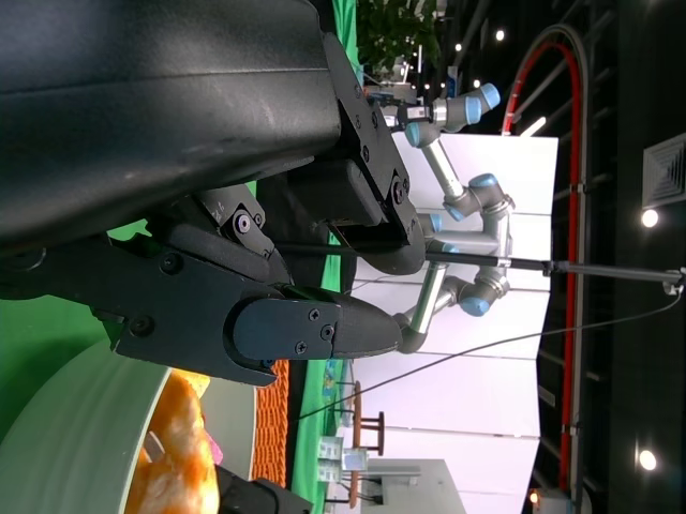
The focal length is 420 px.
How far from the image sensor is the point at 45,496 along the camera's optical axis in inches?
6.04

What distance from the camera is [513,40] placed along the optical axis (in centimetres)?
645.4

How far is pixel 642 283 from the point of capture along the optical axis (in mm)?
3693

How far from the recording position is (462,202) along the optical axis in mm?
1819

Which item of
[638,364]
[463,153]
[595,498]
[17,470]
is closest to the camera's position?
[17,470]

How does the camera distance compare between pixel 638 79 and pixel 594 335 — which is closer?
pixel 638 79

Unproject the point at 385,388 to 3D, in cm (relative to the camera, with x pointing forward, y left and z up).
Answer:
(225.4, -19.1, -70.0)

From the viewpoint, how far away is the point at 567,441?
4625mm

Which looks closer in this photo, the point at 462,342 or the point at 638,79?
the point at 462,342

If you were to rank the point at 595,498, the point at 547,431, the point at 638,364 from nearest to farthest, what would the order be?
the point at 638,364 → the point at 595,498 → the point at 547,431

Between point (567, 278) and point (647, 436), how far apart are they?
204.6cm

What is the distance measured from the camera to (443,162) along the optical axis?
1731 millimetres

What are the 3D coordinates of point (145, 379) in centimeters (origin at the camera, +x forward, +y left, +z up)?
(18.7, 9.2, -5.5)

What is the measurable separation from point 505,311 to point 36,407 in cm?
224.7

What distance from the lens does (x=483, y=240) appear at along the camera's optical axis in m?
1.864

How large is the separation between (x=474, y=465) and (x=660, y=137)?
3069mm

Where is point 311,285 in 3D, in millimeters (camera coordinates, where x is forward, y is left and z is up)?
(982, 89, -64)

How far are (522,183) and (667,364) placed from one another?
7.881 feet

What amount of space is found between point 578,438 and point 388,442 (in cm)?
331.0

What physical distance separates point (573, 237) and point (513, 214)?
2.887 m

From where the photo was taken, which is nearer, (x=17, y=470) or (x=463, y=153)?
(x=17, y=470)

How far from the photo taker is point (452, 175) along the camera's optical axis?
1770 mm

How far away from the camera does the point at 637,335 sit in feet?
12.171
